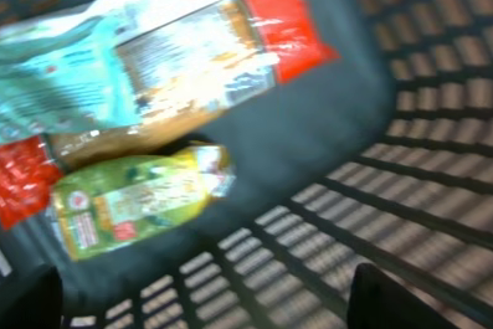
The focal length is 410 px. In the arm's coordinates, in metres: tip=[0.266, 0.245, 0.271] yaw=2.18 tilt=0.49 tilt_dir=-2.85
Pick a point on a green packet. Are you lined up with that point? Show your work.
Green packet: pixel (132, 196)
Spot straight below the gripper: (150, 192)
Error right in the picture ~ -0.013 m
Error up in the picture ~ -0.003 m
Picture right, in the arm's axes = (cos(yaw), sin(yaw)) = (cos(2.18), sin(2.18)) = (-0.572, 0.820)
Picture up, in the arm's axes = (-sin(yaw), cos(yaw)) = (-0.820, -0.572)
Move = error right * picture right + error up * picture up = -0.013 * (-0.572, 0.820) + (-0.003) * (-0.820, -0.572) = (0.010, -0.009) m
Target = tip + move = (0.266, 0.245) + (0.010, -0.009) = (0.276, 0.236) m
Distance to move = sqrt(0.010**2 + (-0.009)**2) = 0.013 m
Lined up (within 0.02 m)? 0.013 < 0.02, so yes
